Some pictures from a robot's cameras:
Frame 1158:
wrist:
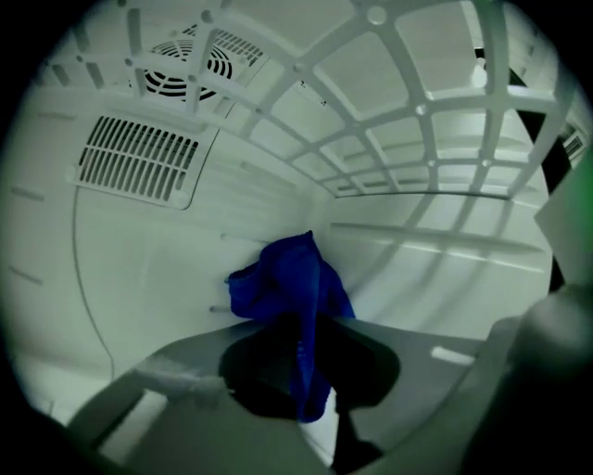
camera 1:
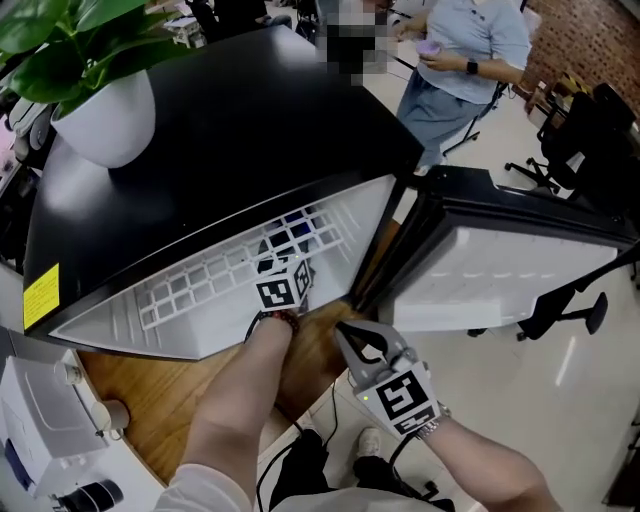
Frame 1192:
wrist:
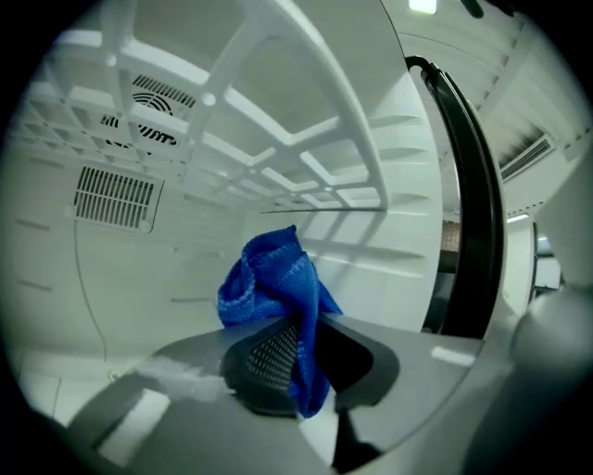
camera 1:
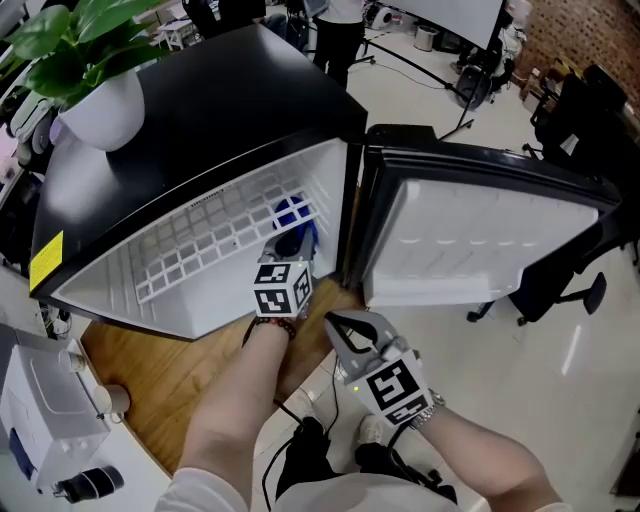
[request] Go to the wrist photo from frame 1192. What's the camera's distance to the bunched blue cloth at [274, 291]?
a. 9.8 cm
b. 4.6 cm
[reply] a
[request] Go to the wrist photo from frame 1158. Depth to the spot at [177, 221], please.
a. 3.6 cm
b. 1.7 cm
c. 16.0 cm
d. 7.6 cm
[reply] d
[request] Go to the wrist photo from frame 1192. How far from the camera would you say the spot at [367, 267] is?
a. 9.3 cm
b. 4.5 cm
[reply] a
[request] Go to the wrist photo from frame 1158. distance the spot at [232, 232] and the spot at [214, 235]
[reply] 1.4 cm.
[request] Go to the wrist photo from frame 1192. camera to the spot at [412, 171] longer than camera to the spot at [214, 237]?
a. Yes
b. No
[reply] b
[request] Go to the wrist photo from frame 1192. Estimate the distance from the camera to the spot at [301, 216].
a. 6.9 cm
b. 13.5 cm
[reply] b
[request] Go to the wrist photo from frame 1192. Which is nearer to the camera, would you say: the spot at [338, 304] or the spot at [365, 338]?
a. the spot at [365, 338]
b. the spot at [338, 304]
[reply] a
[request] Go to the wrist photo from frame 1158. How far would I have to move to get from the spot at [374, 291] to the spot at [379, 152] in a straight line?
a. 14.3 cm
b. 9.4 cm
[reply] b
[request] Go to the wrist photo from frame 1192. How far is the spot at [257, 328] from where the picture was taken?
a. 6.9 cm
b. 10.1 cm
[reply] a
